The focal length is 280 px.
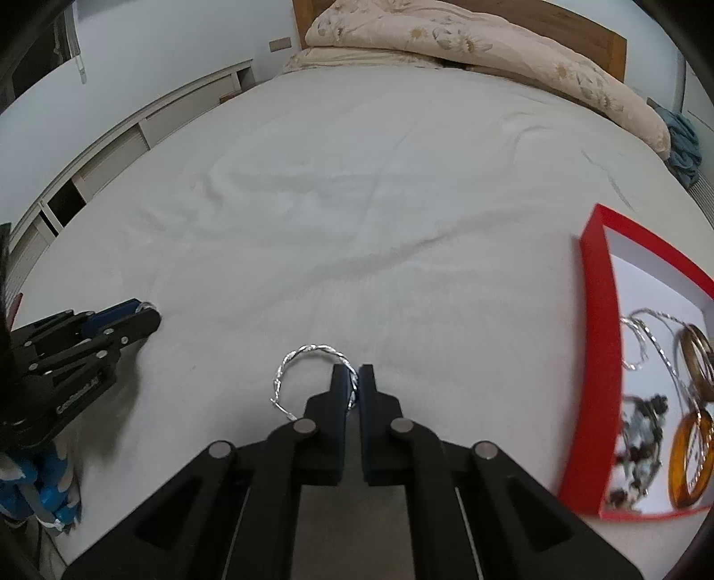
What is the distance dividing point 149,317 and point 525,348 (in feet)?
0.773

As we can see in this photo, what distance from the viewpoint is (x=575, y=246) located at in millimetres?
161

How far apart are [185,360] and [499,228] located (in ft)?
0.760

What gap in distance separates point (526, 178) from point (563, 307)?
0.159 meters

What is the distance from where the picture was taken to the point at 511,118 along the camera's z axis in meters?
0.340

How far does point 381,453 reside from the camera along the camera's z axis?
66mm

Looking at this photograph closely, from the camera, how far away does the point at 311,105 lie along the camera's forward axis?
1.394 feet

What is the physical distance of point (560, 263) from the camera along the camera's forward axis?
0.153 meters

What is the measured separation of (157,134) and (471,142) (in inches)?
60.09

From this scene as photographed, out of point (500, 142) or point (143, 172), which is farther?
point (143, 172)

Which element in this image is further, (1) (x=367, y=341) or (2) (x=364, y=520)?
(1) (x=367, y=341)

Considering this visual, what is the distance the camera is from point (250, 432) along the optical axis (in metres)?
0.116

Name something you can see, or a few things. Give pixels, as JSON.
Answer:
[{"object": "twisted silver bangle", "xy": [308, 375]}, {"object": "red box", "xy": [594, 357]}]

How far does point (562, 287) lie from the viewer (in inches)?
5.59

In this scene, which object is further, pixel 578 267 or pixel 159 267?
pixel 159 267

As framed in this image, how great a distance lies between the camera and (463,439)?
0.342 ft

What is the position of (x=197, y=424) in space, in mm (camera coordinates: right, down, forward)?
(-83, 67, 119)

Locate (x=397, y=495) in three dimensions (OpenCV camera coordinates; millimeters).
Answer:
(19, 83, 94)
